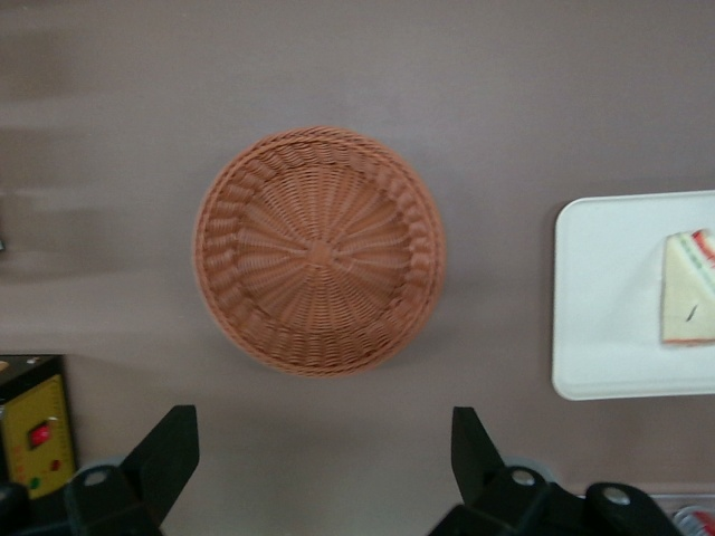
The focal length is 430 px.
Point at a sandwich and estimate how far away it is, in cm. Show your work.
Location: (686, 288)
Endpoints: (687, 231), (687, 344)
Apparent span = 344 - 231 = 113 px
True span: about 14.8 cm
Depth = focal length * true span / apparent span = 430 * 14.8 / 113 = 56.3 cm
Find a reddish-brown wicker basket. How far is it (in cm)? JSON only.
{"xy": [318, 249], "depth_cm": 54.4}
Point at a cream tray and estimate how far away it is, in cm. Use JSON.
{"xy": [603, 302], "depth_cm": 55.7}
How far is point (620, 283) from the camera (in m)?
0.553
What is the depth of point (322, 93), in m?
0.522
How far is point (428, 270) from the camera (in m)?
0.508
